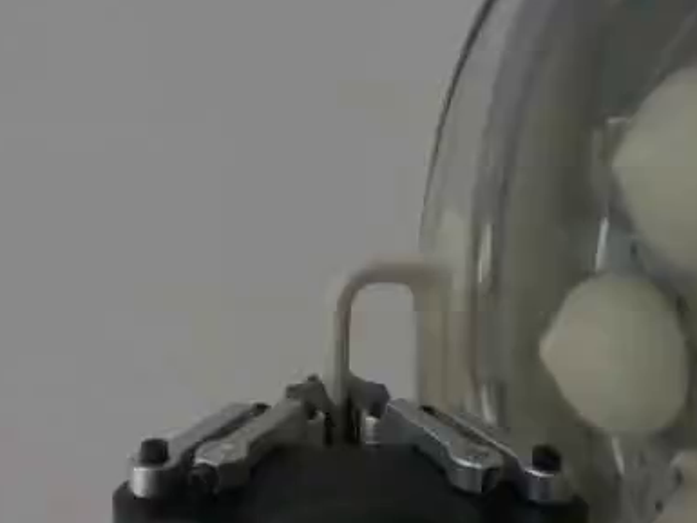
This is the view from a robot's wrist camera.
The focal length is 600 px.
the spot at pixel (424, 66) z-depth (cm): 49.7
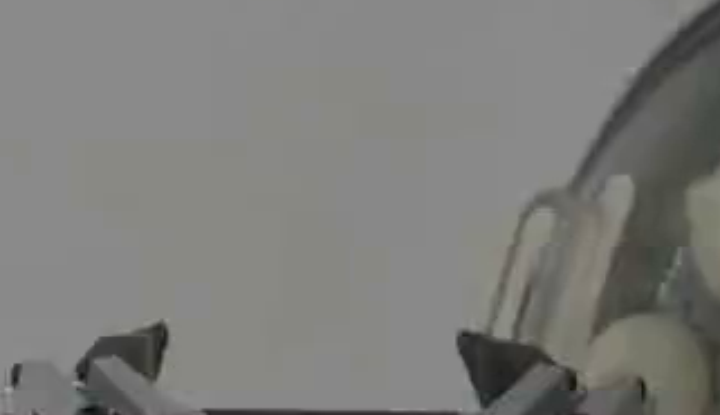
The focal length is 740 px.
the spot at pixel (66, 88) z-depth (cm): 62.8
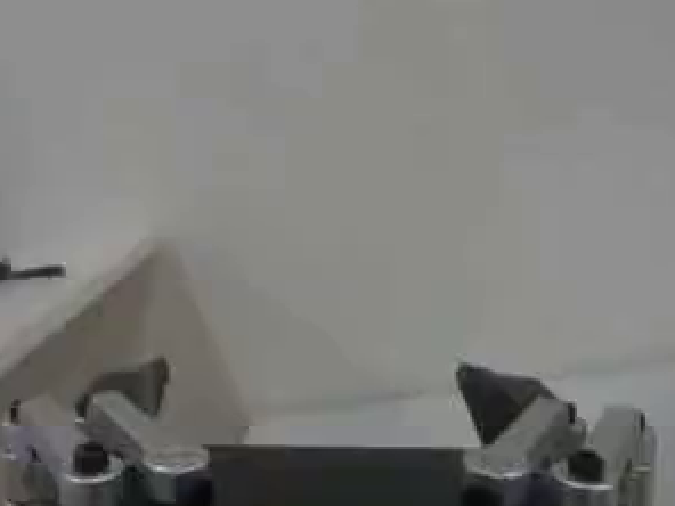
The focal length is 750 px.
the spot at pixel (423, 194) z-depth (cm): 69.9
